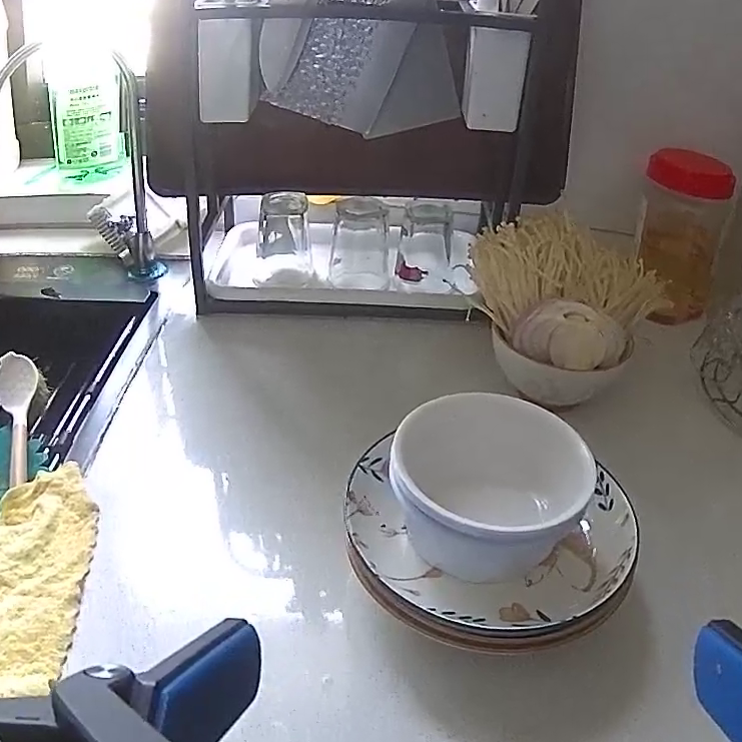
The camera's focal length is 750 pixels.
> So how far away from us is the white bowl at (494, 480) in this picture in centimetres? Tell me briefly.
48.8 cm or so.
> Is it the floral plate at (589, 566) or the red-lidded jar that's farther from the camera? Tell me briefly.
Farther: the red-lidded jar
> how wide the white bowl at (494, 480) is in centimetres? Tell me briefly.
Something like 11.6 cm.
